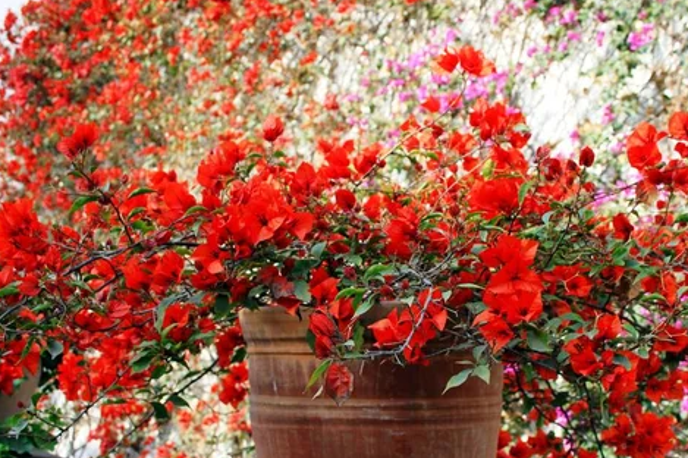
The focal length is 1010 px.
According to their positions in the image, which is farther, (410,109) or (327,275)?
(410,109)

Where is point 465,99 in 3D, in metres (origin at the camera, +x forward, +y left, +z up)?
(3.53, -0.43, 0.45)

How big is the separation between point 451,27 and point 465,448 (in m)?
2.45

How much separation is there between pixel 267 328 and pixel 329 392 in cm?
23

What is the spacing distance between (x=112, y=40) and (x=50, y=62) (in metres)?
0.71

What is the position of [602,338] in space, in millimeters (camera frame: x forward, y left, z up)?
(1308, -338, -143)

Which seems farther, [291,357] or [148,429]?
[148,429]

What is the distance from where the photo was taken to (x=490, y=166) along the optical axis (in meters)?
1.74

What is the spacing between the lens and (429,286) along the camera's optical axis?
4.45 ft

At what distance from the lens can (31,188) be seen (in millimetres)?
5754

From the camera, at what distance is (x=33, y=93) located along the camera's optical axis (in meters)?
6.07

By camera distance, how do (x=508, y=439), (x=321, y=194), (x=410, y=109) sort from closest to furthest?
(x=321, y=194), (x=508, y=439), (x=410, y=109)

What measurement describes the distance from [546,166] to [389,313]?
13.2 inches

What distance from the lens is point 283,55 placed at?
447 cm

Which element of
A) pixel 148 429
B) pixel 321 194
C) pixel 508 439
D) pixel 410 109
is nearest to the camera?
pixel 321 194

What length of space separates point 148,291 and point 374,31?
263cm

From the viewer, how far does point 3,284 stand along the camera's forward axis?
1479 millimetres

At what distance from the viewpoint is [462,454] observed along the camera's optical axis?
59.6 inches

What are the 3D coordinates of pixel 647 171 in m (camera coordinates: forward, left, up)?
(1.39, -0.42, 0.08)

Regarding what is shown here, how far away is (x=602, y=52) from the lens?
10.5ft

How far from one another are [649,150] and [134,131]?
4187mm

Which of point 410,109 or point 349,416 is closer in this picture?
point 349,416

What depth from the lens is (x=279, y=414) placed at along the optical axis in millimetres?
1539
